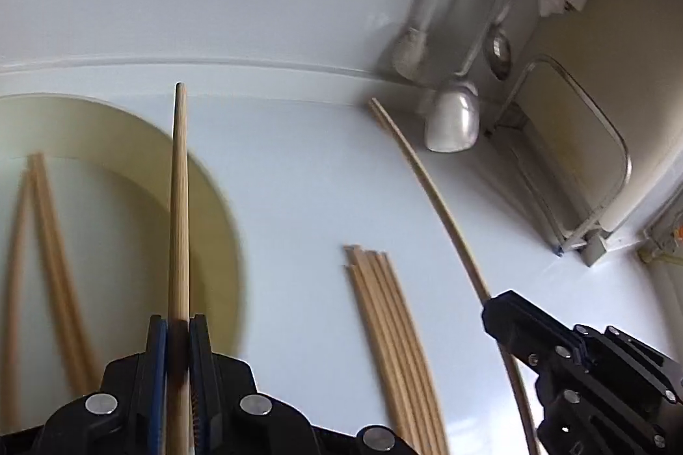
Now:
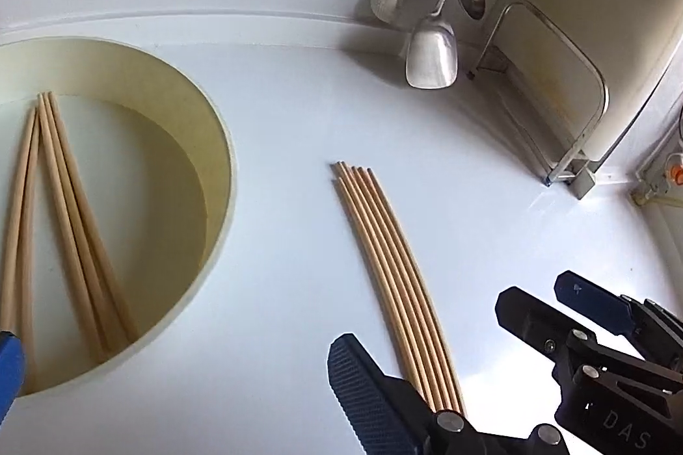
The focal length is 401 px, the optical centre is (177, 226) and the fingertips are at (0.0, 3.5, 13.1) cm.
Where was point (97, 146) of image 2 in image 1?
[91, 220]
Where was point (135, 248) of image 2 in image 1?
[127, 339]
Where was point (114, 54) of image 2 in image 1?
[113, 118]
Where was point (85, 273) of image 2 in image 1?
[74, 364]
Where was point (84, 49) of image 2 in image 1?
[82, 110]
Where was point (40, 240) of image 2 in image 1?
[29, 322]
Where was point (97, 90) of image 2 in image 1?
[94, 155]
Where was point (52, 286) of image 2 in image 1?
[39, 375]
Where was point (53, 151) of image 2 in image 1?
[44, 221]
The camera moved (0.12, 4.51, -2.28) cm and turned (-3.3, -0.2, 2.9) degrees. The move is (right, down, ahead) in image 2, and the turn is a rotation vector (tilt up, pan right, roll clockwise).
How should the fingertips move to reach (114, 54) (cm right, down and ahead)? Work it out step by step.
Match in image 1: (113, 118)
Lens distortion: too large to triangulate
Estimated depth: about 29.1 cm
Right of the camera: about -5.0 cm
Down from the camera: about -13.5 cm
From the fingertips = (right, down, depth) - fingertips = (-5.0, -13.5, 29.1) - (0.0, 3.5, 13.1) = (-5.0, -17.0, 16.0) cm
Between the fingers? no
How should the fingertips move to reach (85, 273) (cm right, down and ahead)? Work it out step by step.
Match in image 1: (74, 364)
Lens distortion: too large to triangulate
Estimated depth: about 23.7 cm
Right of the camera: about -5.6 cm
Down from the camera: about 2.8 cm
From the fingertips = (right, down, depth) - fingertips = (-5.6, 2.8, 23.7) - (0.0, 3.5, 13.1) = (-5.6, -0.7, 10.6) cm
Between the fingers? no
